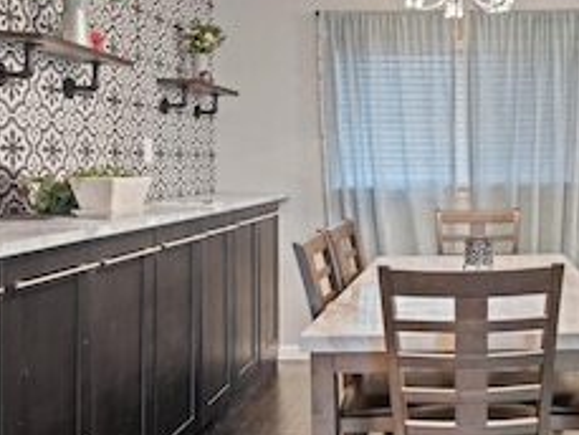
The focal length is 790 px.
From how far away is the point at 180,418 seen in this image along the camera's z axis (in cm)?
340

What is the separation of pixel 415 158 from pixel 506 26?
3.29ft

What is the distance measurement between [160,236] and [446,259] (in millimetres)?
1252

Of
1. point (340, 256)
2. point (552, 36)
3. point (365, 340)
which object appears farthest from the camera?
point (552, 36)

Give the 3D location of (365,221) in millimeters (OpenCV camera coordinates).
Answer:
(498, 23, 4986)

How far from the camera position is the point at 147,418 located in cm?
309

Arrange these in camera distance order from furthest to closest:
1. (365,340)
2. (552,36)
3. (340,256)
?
(552,36)
(340,256)
(365,340)

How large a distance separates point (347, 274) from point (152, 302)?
29.7 inches

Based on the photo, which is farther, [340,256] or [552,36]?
[552,36]

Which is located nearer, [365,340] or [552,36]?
[365,340]

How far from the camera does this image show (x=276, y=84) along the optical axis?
16.8 ft

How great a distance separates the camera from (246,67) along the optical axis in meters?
5.16

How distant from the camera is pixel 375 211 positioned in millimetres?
4965

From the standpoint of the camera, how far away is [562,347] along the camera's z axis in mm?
1965

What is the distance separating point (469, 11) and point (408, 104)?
0.70 meters

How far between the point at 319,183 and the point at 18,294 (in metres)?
3.03

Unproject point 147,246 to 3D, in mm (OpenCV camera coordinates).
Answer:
(-475, 98, 2996)

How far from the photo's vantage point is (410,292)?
179 cm

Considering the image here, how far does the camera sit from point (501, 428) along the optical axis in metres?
1.91

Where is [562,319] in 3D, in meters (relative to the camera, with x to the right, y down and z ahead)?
(0.74, 0.28, 2.06)

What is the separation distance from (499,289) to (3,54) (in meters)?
2.10

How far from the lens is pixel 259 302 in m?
4.43
